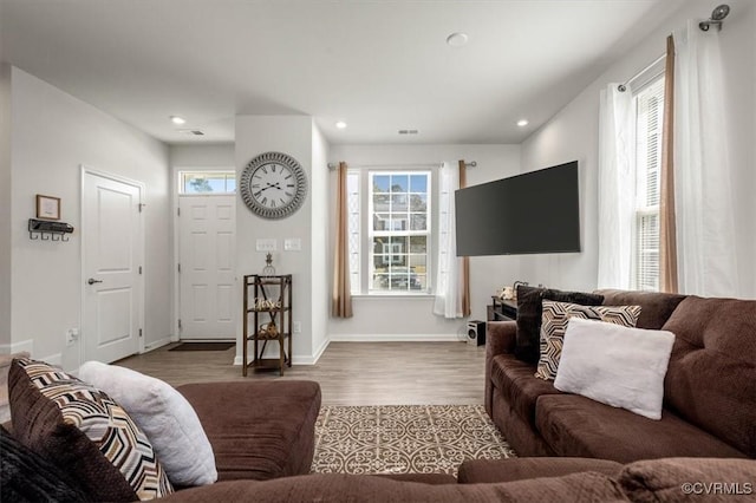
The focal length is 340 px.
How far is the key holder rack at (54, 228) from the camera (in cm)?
288.7
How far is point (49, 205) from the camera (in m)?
2.88
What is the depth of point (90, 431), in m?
0.68
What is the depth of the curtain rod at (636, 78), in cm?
232.0
